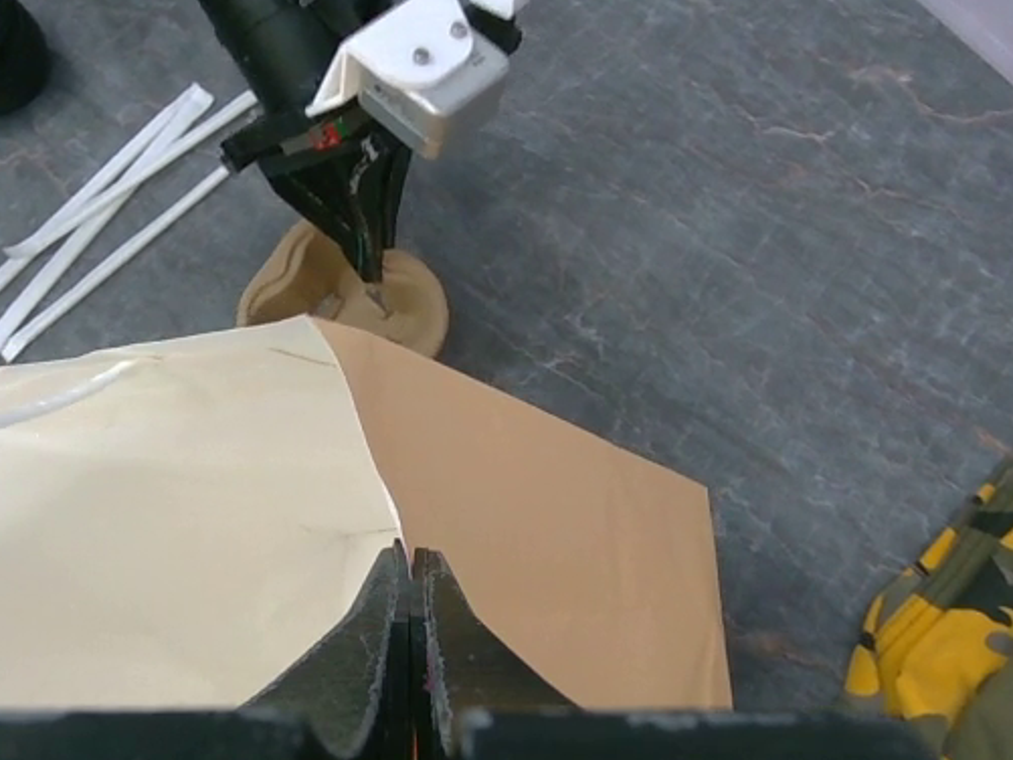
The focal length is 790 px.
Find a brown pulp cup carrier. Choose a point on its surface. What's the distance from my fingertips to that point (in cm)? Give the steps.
Where the fingertips would meet: pixel (412, 575), depth ≈ 14.9 cm
Brown pulp cup carrier: pixel (308, 279), depth ≈ 44.4 cm
Ahead = object depth - fingertip depth = 44.4 - 14.9 = 29.5 cm
Right of the fingertips ≈ -6.2 cm
Down from the fingertips ≈ -12.4 cm
Straight-line distance = √(ahead² + right² + down²) = √(29.5² + (-6.2)² + (-12.4)²) = 32.6 cm
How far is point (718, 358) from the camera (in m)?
0.465
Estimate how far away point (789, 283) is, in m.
0.469
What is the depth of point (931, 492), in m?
0.433
